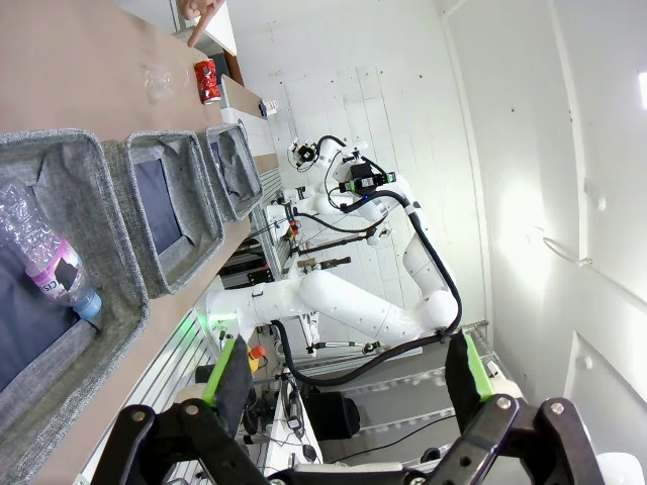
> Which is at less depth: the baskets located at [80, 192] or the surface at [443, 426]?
The baskets located at [80, 192]
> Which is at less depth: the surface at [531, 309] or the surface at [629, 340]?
The surface at [629, 340]
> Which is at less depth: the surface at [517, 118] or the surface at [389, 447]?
The surface at [517, 118]
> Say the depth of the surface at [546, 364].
2.66 m
